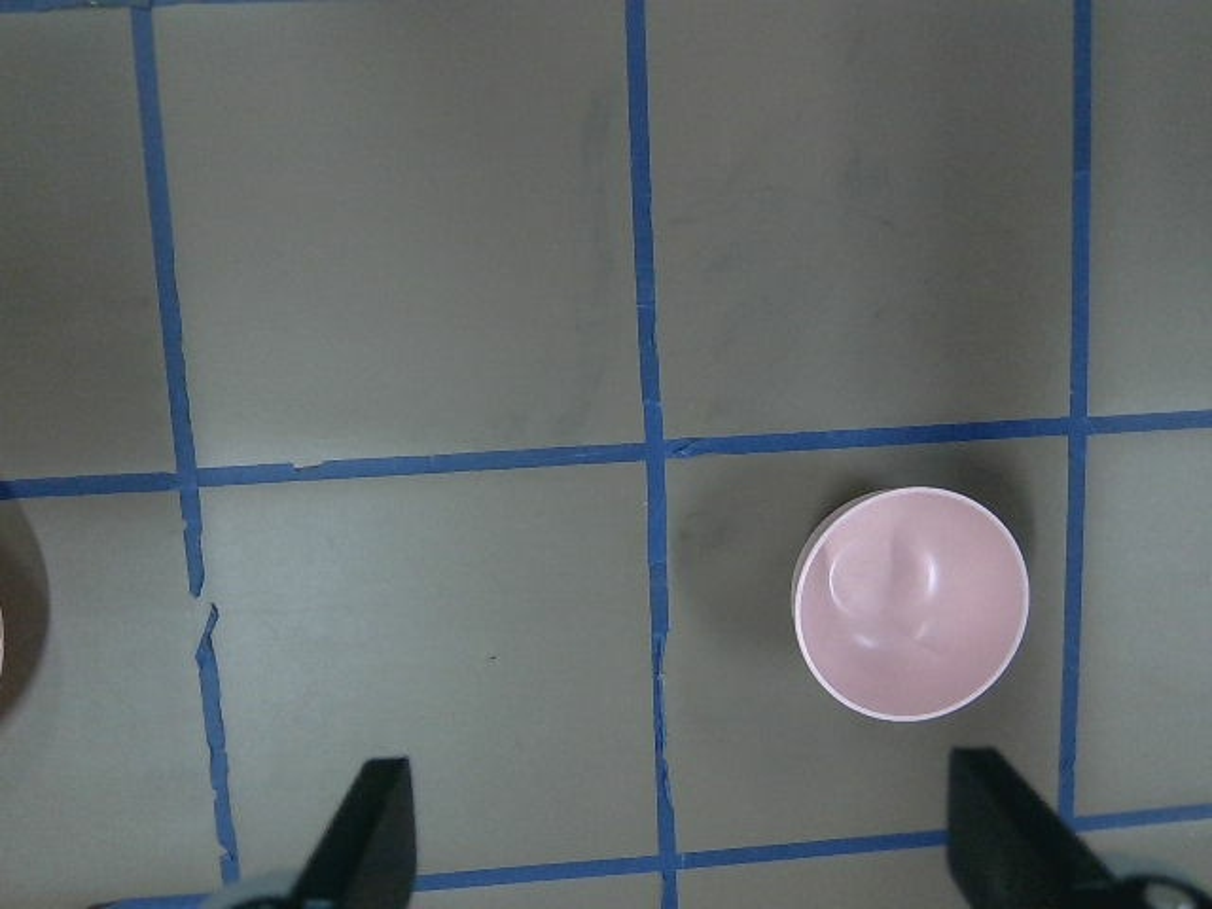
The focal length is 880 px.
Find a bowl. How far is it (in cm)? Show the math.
Pixel: (911, 591)
Edges: (909, 487), (909, 720)
Apparent size = 720 - 487 = 233 px
Actual size ≈ 11.9 cm
Depth = focal length * actual size / apparent size = 880 * 11.9 / 233 = 44.9 cm
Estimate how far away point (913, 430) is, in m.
0.477
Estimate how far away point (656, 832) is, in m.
0.499
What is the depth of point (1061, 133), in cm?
45.9
